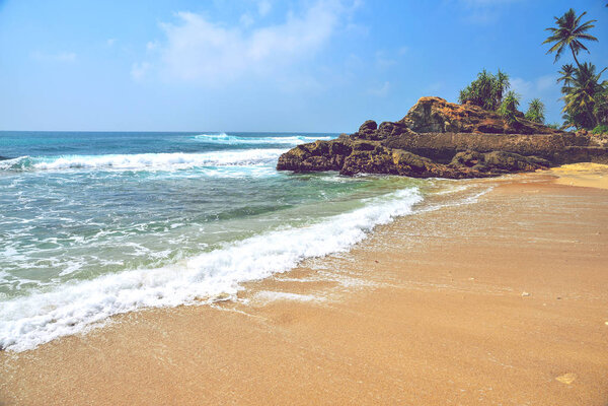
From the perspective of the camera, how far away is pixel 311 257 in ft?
16.0

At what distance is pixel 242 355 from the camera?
8.16ft

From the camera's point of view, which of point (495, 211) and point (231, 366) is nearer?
point (231, 366)

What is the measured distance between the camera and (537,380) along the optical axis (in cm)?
212

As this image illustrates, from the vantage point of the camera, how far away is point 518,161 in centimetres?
1759

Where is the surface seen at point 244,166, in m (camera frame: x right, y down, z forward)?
(-4.43, -2.69, 23.17)

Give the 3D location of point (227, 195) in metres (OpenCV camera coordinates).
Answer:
(-2.78, -0.28, 11.25)

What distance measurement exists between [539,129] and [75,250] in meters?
27.0

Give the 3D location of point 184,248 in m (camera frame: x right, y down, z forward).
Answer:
(-2.03, 0.77, 5.29)

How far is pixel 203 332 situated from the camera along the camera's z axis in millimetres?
2840

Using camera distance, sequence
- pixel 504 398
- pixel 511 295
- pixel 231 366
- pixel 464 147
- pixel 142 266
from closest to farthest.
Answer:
pixel 504 398 < pixel 231 366 < pixel 511 295 < pixel 142 266 < pixel 464 147

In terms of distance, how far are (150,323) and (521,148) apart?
22197mm

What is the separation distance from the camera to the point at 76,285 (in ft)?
12.3

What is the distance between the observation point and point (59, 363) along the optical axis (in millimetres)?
2439

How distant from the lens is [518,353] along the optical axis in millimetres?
2408

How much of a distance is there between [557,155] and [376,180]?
462 inches

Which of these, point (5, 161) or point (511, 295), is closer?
point (511, 295)

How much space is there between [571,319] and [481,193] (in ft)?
30.5

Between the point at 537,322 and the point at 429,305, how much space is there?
0.93 meters

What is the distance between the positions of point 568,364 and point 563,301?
4.20 feet

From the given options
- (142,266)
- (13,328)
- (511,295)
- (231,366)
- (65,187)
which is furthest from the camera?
(65,187)

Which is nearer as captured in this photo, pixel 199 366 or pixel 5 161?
pixel 199 366

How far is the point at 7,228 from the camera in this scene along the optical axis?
648cm
